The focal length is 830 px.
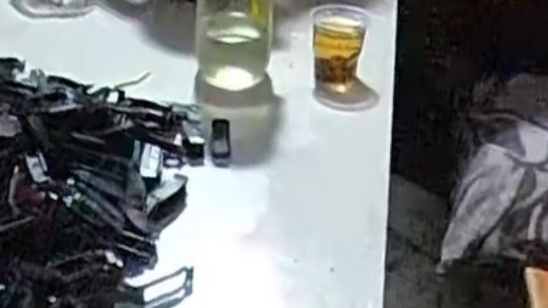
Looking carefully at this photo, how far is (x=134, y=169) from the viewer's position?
2.206 feet

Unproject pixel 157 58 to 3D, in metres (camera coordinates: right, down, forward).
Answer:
(-0.132, -0.108, 0.931)

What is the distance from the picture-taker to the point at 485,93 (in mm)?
1141

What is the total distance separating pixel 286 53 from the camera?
0.94m

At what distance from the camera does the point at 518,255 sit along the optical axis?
1042 millimetres

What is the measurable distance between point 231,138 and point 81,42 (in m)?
0.34

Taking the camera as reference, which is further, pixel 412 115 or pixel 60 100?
pixel 412 115

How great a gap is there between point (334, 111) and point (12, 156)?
334 mm

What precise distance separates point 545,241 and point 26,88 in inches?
25.06

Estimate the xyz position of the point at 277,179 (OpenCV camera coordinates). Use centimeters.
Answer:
(0.3, 2.2, 71.4)

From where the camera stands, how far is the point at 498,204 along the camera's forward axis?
106.5 centimetres

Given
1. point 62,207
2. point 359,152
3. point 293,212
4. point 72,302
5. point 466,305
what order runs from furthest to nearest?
point 466,305 > point 359,152 > point 293,212 > point 62,207 > point 72,302

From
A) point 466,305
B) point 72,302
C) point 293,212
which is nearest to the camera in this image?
point 72,302

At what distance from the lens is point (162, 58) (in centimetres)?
92.9

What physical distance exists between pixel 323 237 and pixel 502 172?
0.50m

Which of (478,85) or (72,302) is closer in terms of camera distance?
(72,302)

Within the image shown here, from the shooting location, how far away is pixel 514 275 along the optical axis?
1.05 m

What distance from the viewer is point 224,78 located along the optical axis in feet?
2.81

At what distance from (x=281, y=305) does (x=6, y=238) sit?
0.18 meters

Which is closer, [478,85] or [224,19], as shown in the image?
[224,19]

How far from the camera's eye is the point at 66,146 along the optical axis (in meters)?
0.65

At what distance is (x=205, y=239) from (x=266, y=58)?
300 millimetres

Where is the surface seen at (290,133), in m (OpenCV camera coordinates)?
(0.015, -0.019, 0.777)
